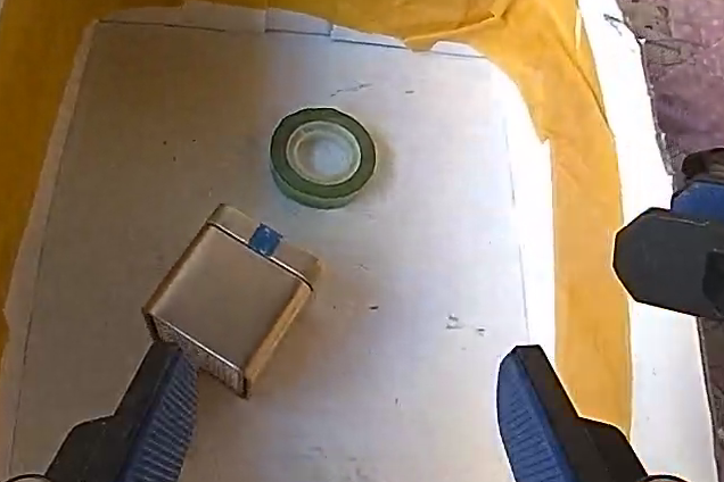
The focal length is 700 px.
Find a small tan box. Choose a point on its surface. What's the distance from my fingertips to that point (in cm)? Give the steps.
Where the fingertips would meet: at (343, 361), depth ≈ 13.1 cm
Small tan box: at (233, 292), depth ≈ 24.4 cm
Ahead = object depth - fingertip depth = 24.4 - 13.1 = 11.3 cm
Right of the fingertips ≈ -3.9 cm
Down from the fingertips ≈ 0.6 cm
Straight-line distance = √(ahead² + right² + down²) = √(11.3² + (-3.9)² + 0.6²) = 12.0 cm
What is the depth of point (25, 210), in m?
0.27
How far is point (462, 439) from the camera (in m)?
0.28
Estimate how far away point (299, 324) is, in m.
0.29
